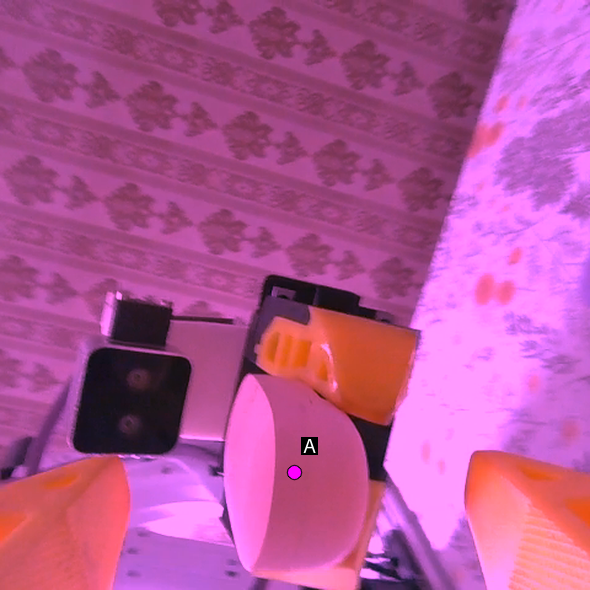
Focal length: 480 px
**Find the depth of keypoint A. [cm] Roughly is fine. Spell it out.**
Ten centimetres.

